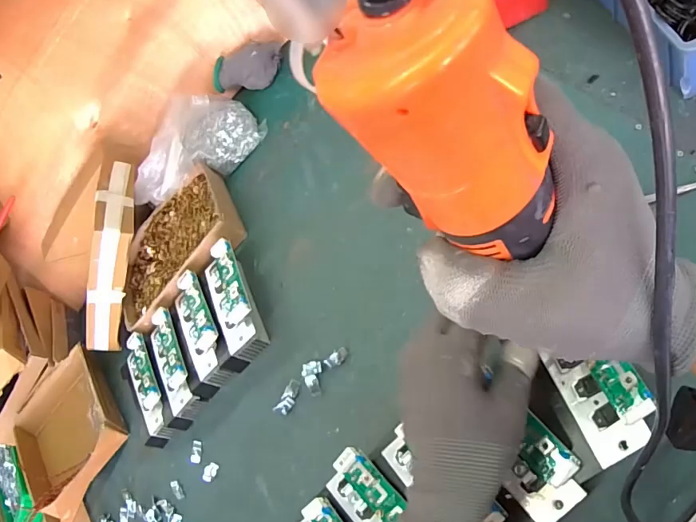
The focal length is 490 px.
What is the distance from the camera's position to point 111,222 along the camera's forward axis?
0.576m

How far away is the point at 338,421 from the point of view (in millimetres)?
457

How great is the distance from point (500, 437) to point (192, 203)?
21.38 inches

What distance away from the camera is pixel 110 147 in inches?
30.15

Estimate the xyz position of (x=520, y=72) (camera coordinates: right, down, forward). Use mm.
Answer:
(33, -39, 91)

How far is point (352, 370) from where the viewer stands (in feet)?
1.525

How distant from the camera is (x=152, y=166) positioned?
2.049ft

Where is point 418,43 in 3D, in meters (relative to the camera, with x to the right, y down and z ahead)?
(0.011, -0.040, 0.085)

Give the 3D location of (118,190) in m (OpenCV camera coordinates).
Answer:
(-0.325, -0.093, 0.625)

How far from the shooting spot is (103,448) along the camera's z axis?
607 millimetres

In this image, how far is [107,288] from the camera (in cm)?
61.3

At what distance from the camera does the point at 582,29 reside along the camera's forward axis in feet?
1.466

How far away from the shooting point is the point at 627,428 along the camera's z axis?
0.935ft
